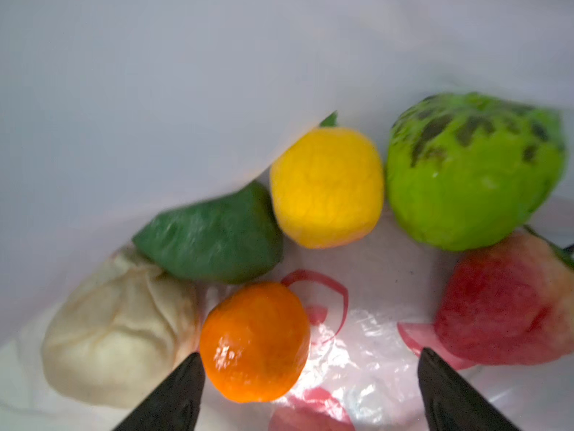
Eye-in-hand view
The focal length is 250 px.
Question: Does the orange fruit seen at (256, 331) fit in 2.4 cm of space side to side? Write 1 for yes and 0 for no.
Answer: 0

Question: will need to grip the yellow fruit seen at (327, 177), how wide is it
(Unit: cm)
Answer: 5.6 cm.

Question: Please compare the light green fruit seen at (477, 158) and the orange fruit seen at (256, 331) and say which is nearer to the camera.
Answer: The light green fruit.

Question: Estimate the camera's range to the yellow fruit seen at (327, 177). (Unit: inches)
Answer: 4.5 in.

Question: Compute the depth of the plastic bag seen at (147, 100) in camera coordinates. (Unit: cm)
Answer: 18.8 cm.

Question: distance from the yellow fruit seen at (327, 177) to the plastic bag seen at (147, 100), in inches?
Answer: 6.6 in.

